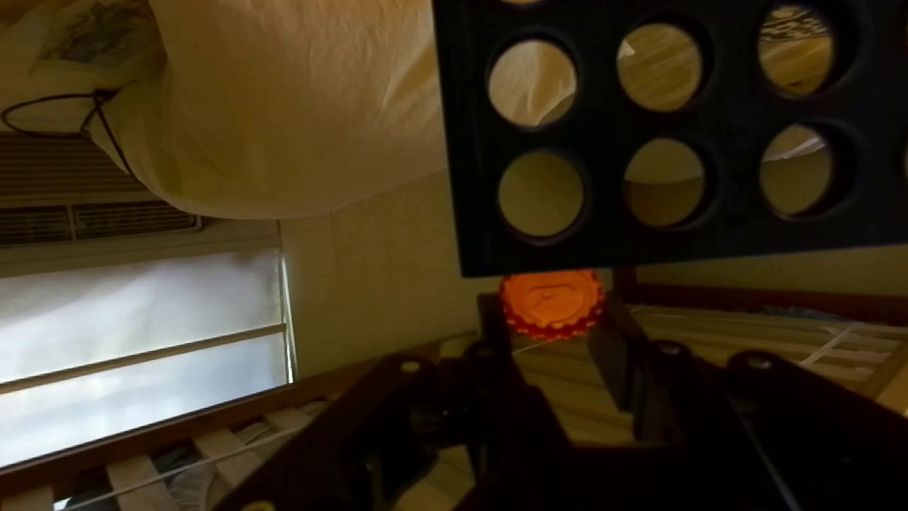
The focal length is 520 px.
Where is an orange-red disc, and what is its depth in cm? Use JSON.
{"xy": [550, 304], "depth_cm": 15.2}
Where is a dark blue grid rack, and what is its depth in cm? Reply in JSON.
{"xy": [603, 178], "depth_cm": 14.4}
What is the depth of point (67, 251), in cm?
102.7
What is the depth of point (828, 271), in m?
1.490
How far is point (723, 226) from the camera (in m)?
0.142
